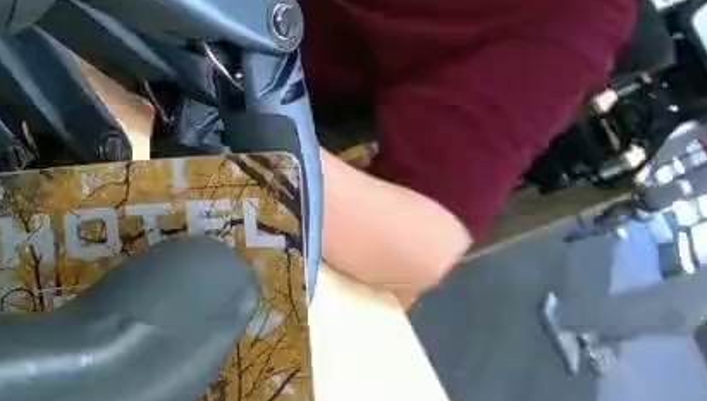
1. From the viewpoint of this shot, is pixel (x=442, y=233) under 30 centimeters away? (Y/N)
N
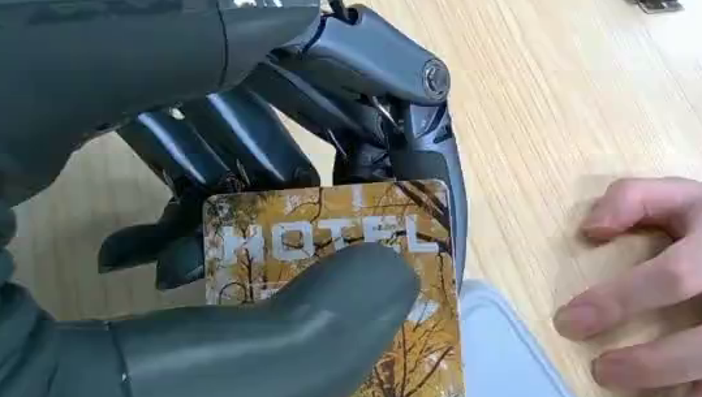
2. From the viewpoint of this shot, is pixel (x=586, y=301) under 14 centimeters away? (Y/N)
N
